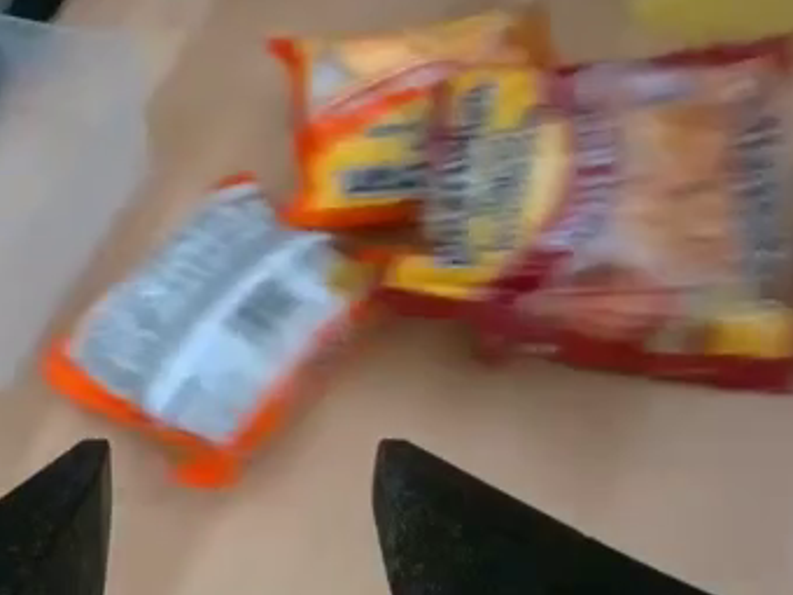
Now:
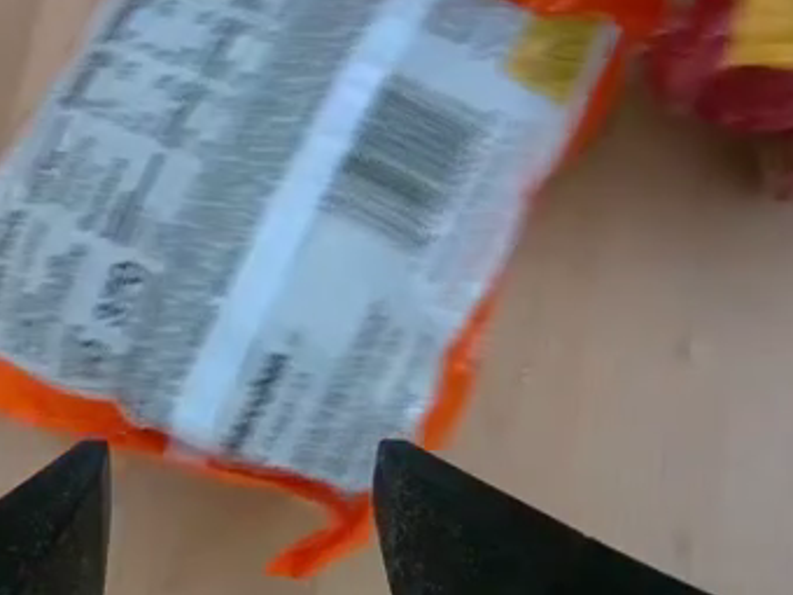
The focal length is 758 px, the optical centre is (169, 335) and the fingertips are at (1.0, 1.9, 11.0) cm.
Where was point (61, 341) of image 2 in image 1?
[109, 368]
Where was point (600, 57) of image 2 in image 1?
[372, 282]
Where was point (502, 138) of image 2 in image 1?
[309, 308]
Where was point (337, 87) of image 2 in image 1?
[245, 277]
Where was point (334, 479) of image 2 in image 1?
[207, 438]
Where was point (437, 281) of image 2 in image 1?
[264, 361]
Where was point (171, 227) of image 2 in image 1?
[165, 324]
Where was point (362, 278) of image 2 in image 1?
[233, 355]
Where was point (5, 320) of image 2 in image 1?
[91, 358]
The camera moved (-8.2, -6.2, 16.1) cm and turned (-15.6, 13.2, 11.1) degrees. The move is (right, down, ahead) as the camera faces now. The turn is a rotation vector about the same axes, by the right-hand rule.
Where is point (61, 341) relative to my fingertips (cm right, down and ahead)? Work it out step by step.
In image 1: (109, 368)
Lens distortion: small
With the camera's turn undone = (109, 368) rotated by (15.6, -13.2, -11.1) degrees = (-90, 185)
Shift in y = 185 - 341 = -156 px
Pixels from centre = 185 - 335 = -150 px
Depth = (focal length · move down - pixels from centre · move ahead) / shift = (758 · (-6.2) - (-150) · 16.1) / (-156) = (-4699.6 - (-2415)) / (-156) = -2284.6 / (-156) = 14.6 cm
Right of the camera = (x - centre x) · depth / focal length = (61 - 169) · 14.6 / 758 = -2.1 cm
Down from the camera = (y - centre y) · depth / focal length = (341 - 335) · 14.6 / 758 = 0.1 cm
From the fingertips = (right, down, depth) - fingertips = (-2.1, 0.1, 14.6) - (1.0, 1.9, 11.0) = (-3.1, -1.8, 3.6) cm
Would the fingertips close on that exact spot? no
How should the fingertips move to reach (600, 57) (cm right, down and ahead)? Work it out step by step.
In image 1: (372, 282)
Lens distortion: small
With the camera's turn undone = (372, 282) rotated by (15.6, -13.2, -11.1) degrees = (165, 48)
Shift in x = 165 - 600 = -435 px
Pixels from centre = 165 - 169 = -4 px
Depth = (focal length · move right - pixels from centre · move ahead) / shift = (758 · (-8.2) - (-4) · 16.1) / (-435) = (-6215.6 - (-64.4)) / (-435) = -6151.2 / (-435) = 14.1 cm
Right of the camera ≈ 8.1 cm
Down from the camera ≈ -5.3 cm
From the fingertips = (right, down, depth) - fingertips = (8.1, -5.3, 14.1) - (1.0, 1.9, 11.0) = (7.1, -7.2, 3.1) cm
Would the fingertips close on that exact spot? no
